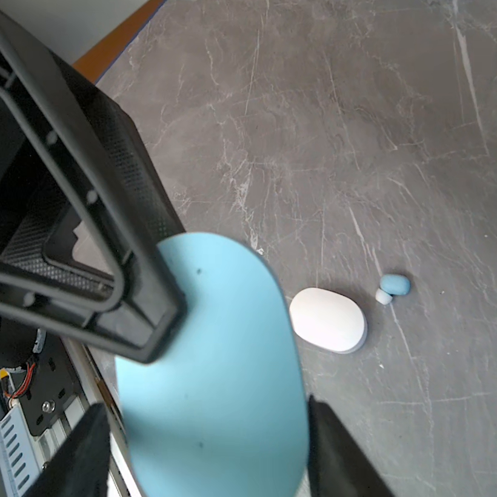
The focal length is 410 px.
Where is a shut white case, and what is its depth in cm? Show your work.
Pixel: (327, 320)
Endpoints: (319, 346), (336, 293)
Size in pixels = sqrt((336 - 319)^2 + (346 - 293)^2) = 56 px
True size ≈ 4.1 cm
Distance from the camera = focal length * true size / size in pixels = 410 * 4.1 / 56 = 30.0 cm
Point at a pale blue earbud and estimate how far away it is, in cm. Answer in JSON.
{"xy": [393, 285], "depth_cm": 31.7}
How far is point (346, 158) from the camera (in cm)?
39.2
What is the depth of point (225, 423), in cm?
8.3
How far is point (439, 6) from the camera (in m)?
0.408
